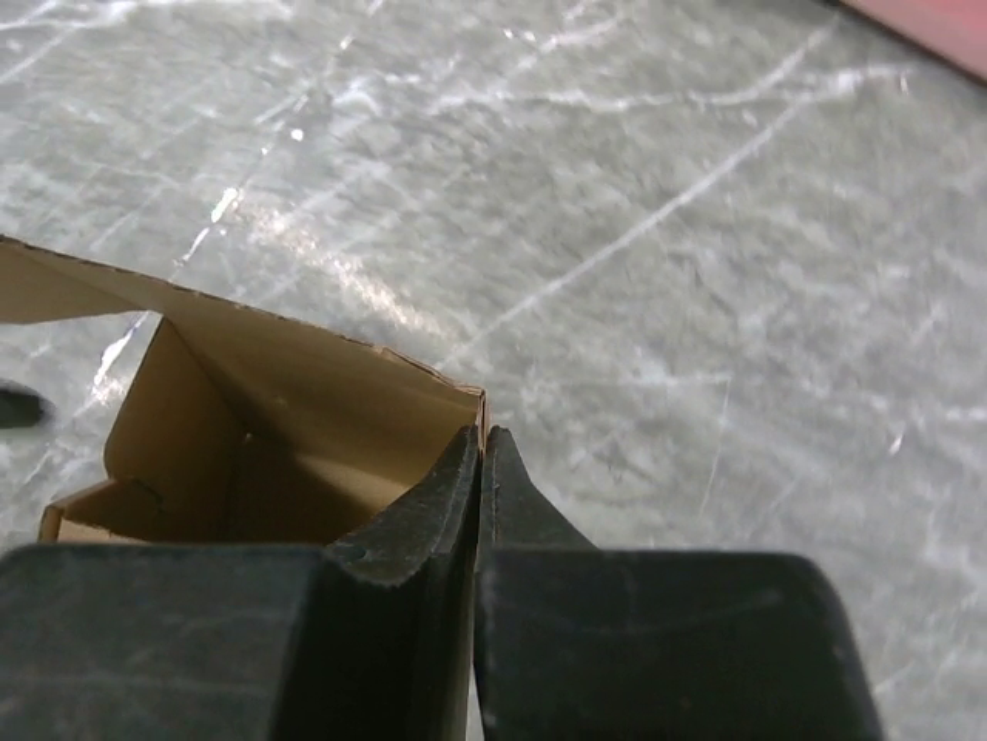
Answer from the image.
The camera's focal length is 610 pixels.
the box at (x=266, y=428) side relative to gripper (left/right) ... Left
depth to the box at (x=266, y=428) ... 257 millimetres
